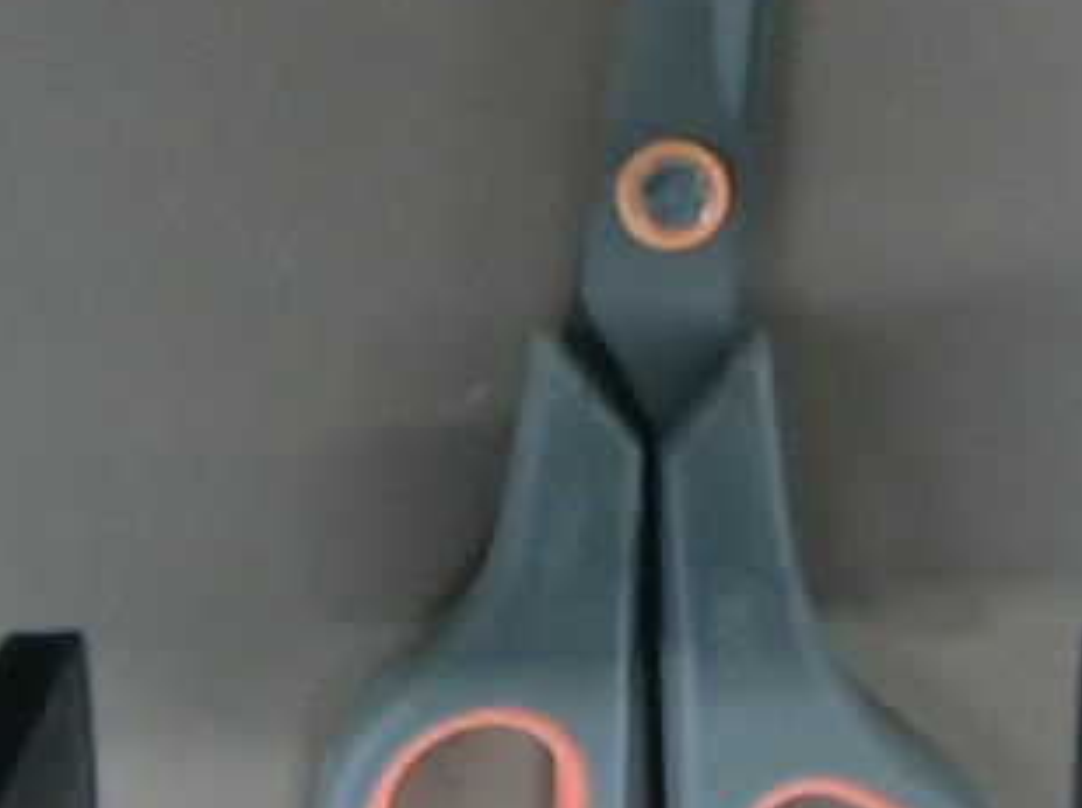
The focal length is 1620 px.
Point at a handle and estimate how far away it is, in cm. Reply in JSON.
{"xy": [526, 659], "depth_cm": 16.6}
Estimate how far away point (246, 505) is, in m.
0.173
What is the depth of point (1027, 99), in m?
0.162
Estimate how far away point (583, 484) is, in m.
0.163
